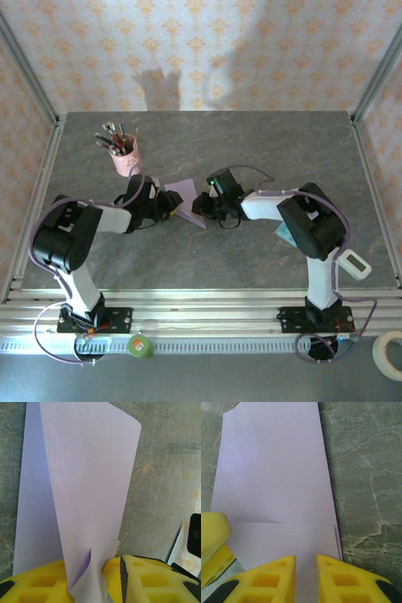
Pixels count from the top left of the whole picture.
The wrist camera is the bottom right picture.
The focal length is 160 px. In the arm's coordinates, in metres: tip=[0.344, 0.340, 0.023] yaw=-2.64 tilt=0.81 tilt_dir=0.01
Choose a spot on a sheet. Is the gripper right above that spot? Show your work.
Sheet: at (271, 464)
Spot straight below the gripper: (311, 560)
Gap right in the image ≈ -0.035 m
Gap up in the image ≈ 0.058 m
Image right, in the arm's axes = (cos(yaw), sin(yaw)) = (cos(-2.64), sin(-2.64)) = (-0.877, -0.481)
Image up, in the arm's axes = (-sin(yaw), cos(yaw)) = (0.481, -0.877)
Move = gap right * image right + gap up * image up = -0.035 * (-0.877, -0.481) + 0.058 * (0.481, -0.877) = (0.059, -0.034) m
New position = tip + move = (0.344, 0.340) + (0.059, -0.034) = (0.403, 0.306) m
Distance to move = sqrt(0.059^2 + (-0.034)^2) = 0.068 m
Lined up (within 0.02 m)? 0.068 >= 0.02, so no
